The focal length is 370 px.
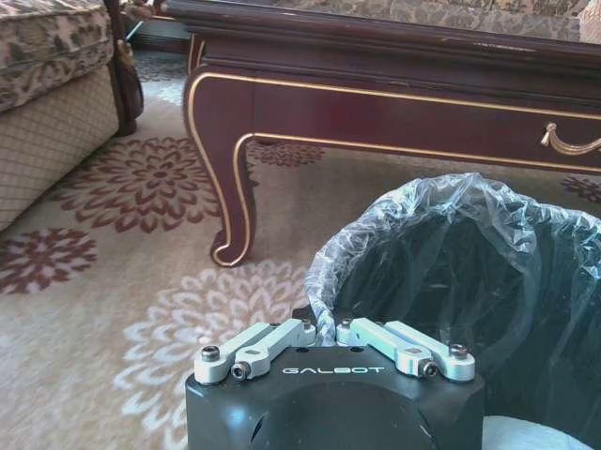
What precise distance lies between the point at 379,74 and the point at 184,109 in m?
0.326

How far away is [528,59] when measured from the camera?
0.535 metres

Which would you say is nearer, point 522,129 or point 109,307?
point 522,129

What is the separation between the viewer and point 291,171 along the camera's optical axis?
48.38 inches

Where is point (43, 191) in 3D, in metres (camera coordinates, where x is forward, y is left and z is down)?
(0.898, 0.634, -0.095)

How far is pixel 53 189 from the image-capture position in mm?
995

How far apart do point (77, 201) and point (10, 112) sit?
271mm

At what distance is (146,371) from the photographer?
600 millimetres

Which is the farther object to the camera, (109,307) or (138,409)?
(109,307)

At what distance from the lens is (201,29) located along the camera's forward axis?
0.526 m

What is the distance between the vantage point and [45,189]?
0.907 m

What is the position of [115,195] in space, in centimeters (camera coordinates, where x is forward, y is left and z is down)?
(100.8, 51.3, -9.6)

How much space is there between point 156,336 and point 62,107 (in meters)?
0.659

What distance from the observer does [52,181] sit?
3.036 feet

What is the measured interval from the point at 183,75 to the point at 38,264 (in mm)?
1558

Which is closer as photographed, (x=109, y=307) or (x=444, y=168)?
(x=109, y=307)

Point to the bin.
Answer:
(470, 281)

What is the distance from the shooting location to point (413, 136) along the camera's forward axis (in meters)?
0.636
